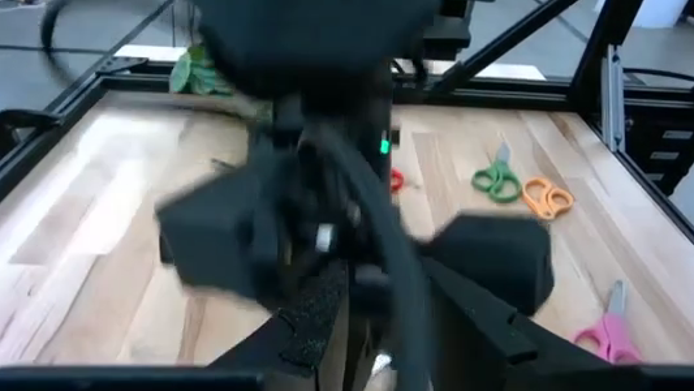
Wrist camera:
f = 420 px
Q1. From this vantage point, how far off is the spot at pixel (673, 348)? Roughly is fine.
A1. 13 inches

Q2. Say which is nearer to the lens: the spot at pixel (241, 203) or the spot at pixel (150, 129).
A2. The spot at pixel (241, 203)

Q3. Need depth of the spot at pixel (201, 147) from the camera. Roughly is fine.
A3. 21 inches

Q4. farther from camera: the spot at pixel (166, 134) or the spot at pixel (658, 163)?
A4. The spot at pixel (658, 163)

Q5. How far from the spot at pixel (201, 147) is the spot at pixel (241, 203)? Roughly is fine.
A5. 17 inches

Q6. I want to know how far the spot at pixel (414, 172) is from the camera. Roughly is fine.
A6. 20 inches

